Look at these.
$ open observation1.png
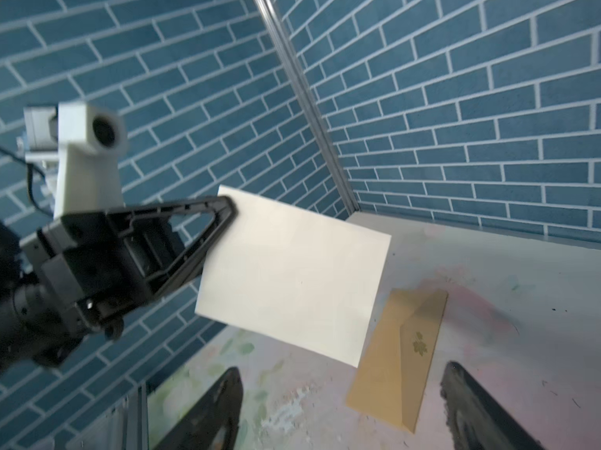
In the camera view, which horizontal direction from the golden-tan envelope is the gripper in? left
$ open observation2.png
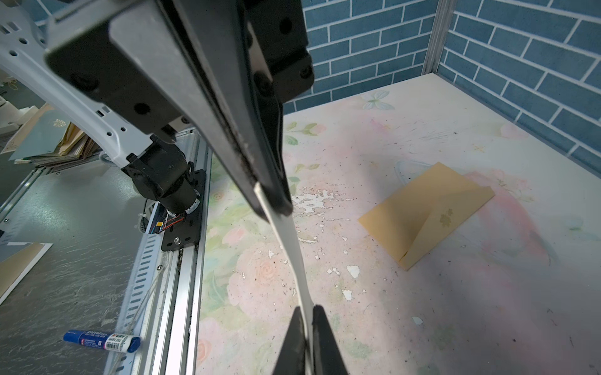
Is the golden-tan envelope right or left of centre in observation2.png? right
